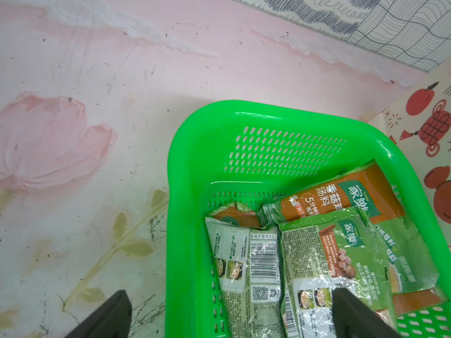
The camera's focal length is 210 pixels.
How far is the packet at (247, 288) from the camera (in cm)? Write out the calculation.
Actual size ~ 5.9 cm
Edges: (221, 291), (280, 286)
Size in the image = sqrt((280 - 221)**2 + (291 - 286)**2) = 59 px
Depth = focal length * actual size / size in the image = 210 * 5.9 / 59 = 21.0 cm
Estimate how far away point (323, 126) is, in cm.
21.7
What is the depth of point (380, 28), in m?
0.50
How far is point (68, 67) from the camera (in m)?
0.25
